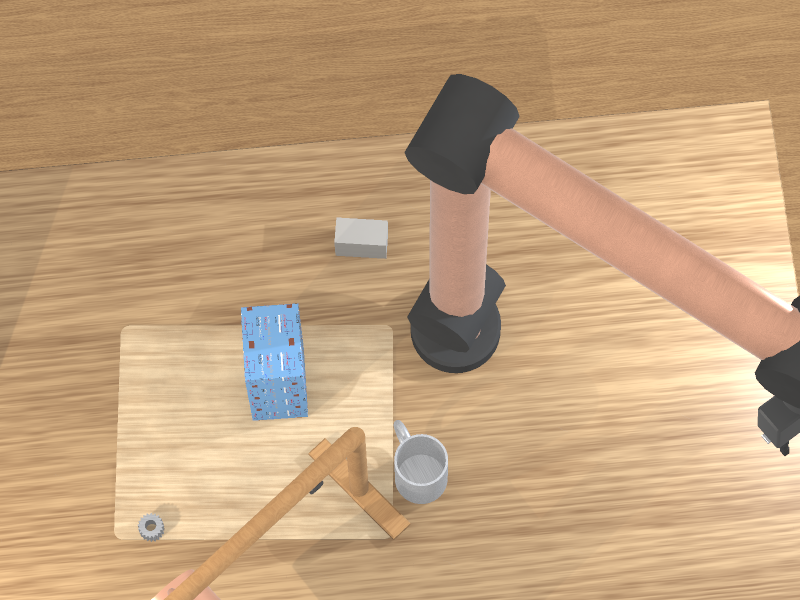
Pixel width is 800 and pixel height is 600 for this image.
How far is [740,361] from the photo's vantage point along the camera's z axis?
3.77 m

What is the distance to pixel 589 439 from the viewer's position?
3.73 metres

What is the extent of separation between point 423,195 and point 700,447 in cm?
50.5

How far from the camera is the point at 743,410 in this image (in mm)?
3747

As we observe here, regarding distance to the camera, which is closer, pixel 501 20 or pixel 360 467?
pixel 360 467

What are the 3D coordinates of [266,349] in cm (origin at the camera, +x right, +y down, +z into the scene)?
(-16.8, 6.2, 359.0)

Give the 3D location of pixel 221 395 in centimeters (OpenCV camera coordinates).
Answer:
(-23.5, 12.5, 375.6)

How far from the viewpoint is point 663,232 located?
315.1 cm

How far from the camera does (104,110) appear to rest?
485.1 centimetres

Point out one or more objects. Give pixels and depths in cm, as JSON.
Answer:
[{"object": "block", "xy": [361, 238], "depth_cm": 377.5}, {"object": "mug", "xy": [419, 466], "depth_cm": 372.1}]

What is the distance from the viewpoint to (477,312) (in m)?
3.64

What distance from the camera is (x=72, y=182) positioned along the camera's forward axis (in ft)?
12.66

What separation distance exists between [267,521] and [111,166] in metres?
0.66

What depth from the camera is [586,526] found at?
369.7 cm

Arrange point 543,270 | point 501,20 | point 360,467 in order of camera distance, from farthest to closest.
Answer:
point 501,20, point 543,270, point 360,467

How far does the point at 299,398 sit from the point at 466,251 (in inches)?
15.21

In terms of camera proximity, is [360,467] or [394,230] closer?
[360,467]

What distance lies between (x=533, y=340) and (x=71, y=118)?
1.34 meters
